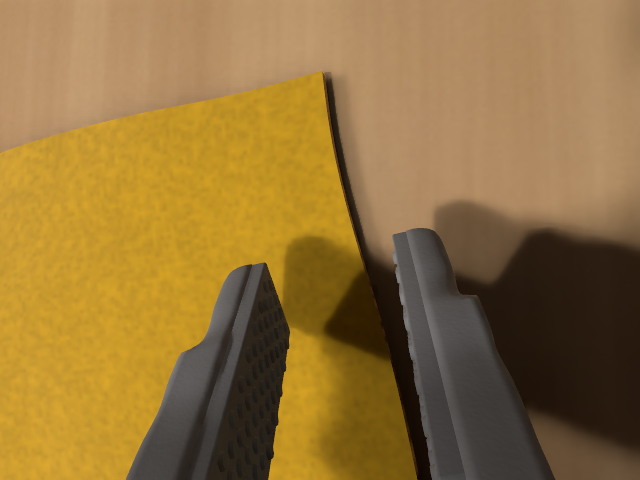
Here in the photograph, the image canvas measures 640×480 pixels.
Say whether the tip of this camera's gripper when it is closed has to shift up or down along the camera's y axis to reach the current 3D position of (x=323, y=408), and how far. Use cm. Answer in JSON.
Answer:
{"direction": "down", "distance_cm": 4.1}

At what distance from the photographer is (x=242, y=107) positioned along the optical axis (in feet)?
0.535

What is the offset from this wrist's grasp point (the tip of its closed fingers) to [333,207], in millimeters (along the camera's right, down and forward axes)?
(-1, -15, 7)

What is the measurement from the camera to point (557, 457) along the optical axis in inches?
5.41

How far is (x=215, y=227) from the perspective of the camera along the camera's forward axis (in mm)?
162

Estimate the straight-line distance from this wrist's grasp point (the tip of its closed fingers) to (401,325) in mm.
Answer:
26

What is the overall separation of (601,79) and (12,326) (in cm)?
19.1

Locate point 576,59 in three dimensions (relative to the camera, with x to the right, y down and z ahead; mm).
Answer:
(70, -50, 148)

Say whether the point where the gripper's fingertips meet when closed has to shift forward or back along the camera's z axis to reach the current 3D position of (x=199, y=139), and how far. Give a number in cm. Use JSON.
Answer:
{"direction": "forward", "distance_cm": 1.9}

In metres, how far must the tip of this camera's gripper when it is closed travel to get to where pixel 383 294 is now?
0.017

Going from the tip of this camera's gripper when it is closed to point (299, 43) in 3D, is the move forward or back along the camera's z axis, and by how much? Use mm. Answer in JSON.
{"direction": "forward", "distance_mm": 21}

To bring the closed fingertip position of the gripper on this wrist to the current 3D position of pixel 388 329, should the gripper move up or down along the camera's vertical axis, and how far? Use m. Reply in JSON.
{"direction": "down", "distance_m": 0.020}

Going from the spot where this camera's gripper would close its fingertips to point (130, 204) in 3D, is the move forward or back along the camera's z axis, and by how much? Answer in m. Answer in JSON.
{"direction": "forward", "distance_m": 0.023}

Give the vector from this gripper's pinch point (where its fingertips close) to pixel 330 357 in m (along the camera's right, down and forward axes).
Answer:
(-0.002, 0.027, 0.002)

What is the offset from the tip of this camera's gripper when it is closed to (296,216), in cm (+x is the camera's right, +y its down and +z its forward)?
(-1.2, -1.2, 0.9)

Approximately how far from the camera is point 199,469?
7.7 centimetres

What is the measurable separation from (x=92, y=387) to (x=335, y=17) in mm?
136

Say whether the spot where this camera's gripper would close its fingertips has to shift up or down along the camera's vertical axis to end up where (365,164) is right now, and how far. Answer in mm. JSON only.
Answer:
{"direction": "up", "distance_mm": 28}

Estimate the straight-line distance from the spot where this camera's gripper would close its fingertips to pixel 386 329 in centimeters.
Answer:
2.4

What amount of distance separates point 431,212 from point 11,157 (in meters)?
0.139
